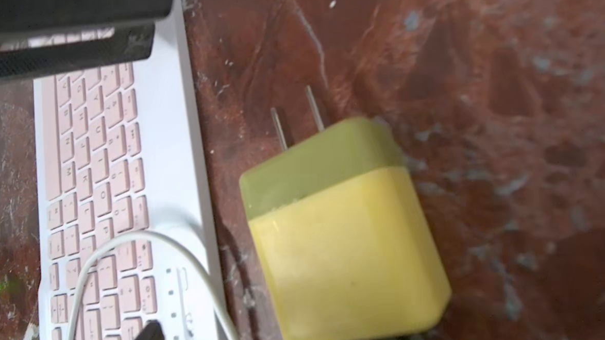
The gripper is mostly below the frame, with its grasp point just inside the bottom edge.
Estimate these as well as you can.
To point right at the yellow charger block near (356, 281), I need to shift 1 in right and 1 in up.
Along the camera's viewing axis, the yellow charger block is 3 in out.
